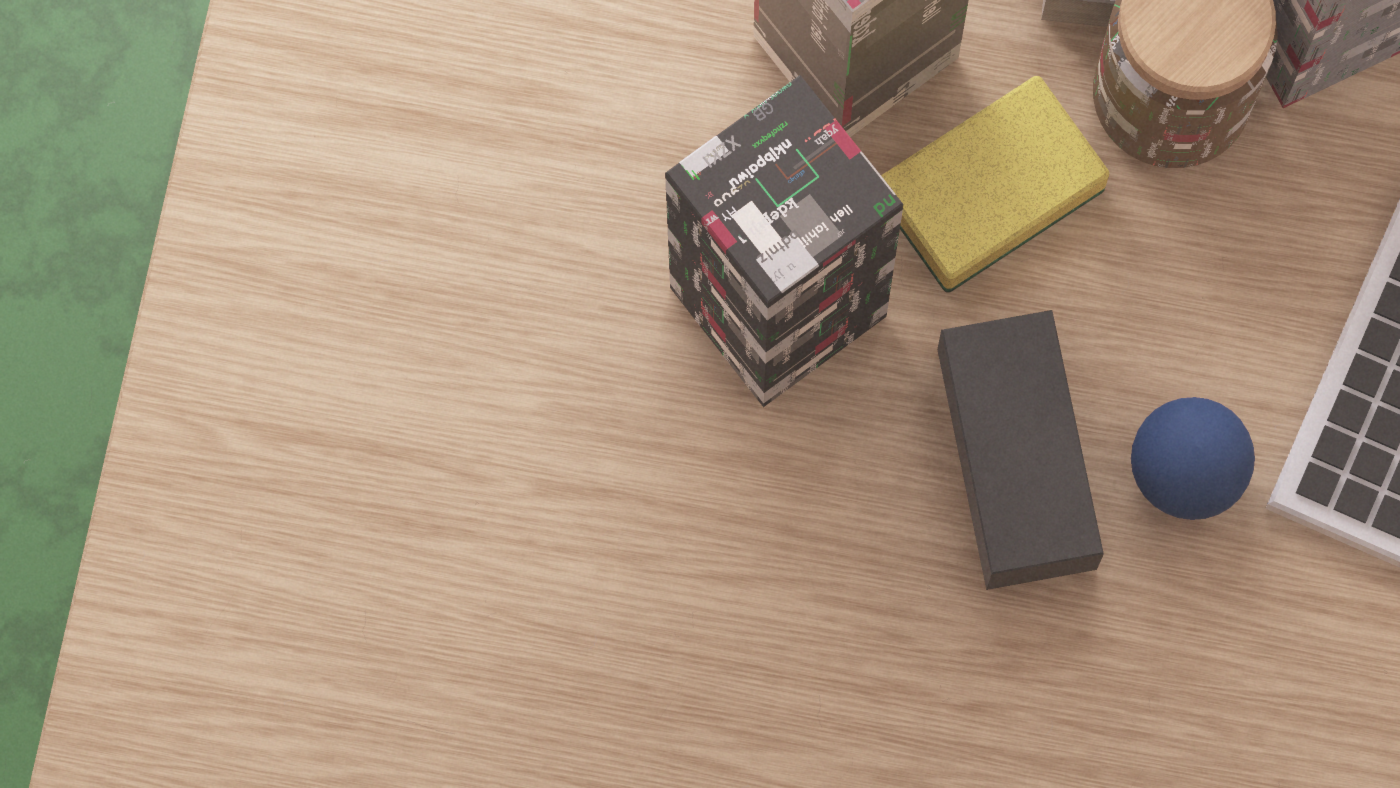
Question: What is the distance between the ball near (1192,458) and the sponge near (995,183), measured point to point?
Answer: 0.5 feet

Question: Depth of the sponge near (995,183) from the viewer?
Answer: 6.4 feet

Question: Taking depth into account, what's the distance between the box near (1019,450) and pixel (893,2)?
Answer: 0.7 feet

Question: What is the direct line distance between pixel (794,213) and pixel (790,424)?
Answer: 0.6 feet

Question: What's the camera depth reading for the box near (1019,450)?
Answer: 6.3 feet

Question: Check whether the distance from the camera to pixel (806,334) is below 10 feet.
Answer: Yep

